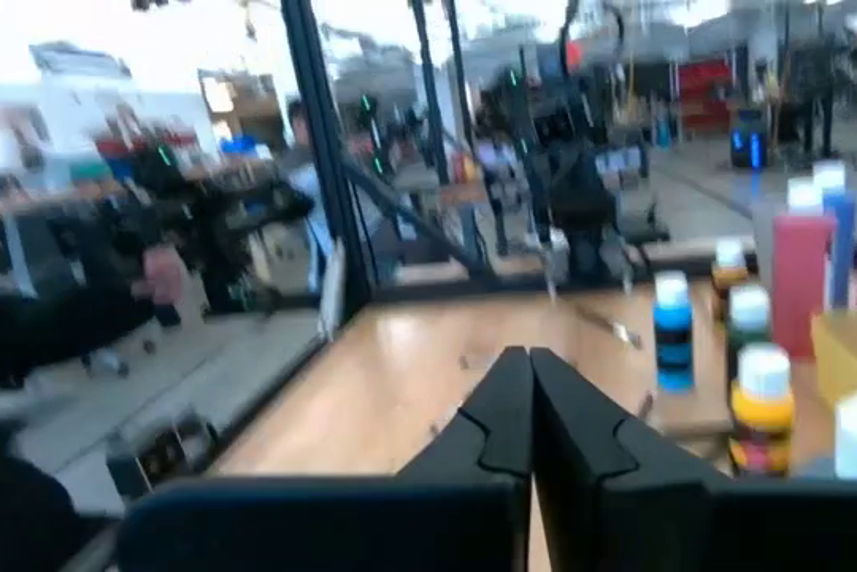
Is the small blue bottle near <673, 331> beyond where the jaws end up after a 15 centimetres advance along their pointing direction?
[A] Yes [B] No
A
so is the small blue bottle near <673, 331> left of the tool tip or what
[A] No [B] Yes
A
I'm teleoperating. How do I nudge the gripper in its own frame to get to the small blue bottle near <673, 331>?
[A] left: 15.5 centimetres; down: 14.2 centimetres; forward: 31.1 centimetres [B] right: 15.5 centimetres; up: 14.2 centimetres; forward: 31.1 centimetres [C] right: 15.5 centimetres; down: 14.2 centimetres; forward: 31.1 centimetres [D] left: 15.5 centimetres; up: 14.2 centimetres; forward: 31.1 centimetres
C
